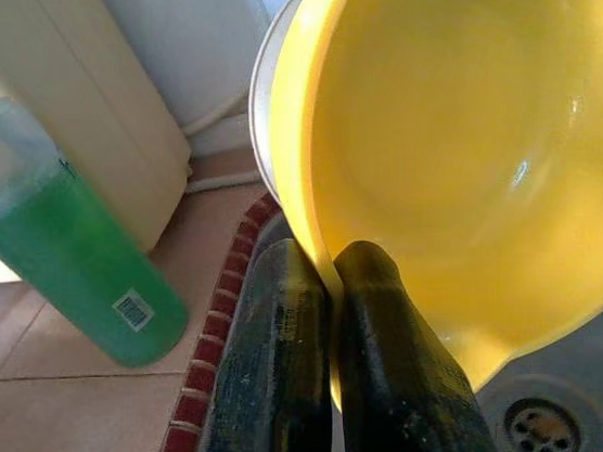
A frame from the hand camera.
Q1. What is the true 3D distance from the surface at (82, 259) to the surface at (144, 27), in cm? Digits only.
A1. 24.6

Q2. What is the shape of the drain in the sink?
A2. Round

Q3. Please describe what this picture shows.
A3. A gripper with two dark fingers holds the rim of a yellow bowl over a metal sink, beside a tiled counter with a bottle of green liquid.

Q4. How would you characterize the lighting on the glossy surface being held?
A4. The light produces small bright reflections on the glossy surface.

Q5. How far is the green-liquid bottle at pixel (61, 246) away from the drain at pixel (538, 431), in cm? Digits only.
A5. 34.8

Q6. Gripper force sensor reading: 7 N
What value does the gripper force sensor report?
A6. The gripper force sensor reports 7 N.

